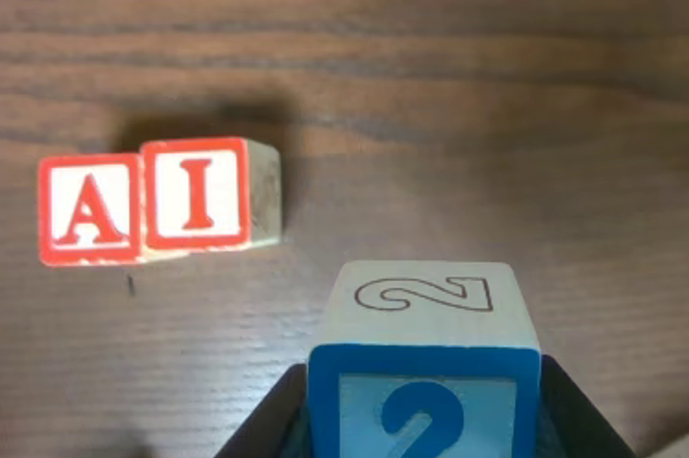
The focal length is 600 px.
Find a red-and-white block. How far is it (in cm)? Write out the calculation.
Pixel: (172, 200)
Opposite edges: (152, 142), (165, 258)
Size in pixels = sqrt((165 - 152)^2 + (258 - 142)^2) = 117 px
Real size ≈ 3.2 cm
Depth = focal length * real size / size in pixels = 600 * 3.2 / 117 = 16.4 cm
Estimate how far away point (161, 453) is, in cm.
18.9
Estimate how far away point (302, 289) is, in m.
0.189
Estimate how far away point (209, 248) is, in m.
0.161
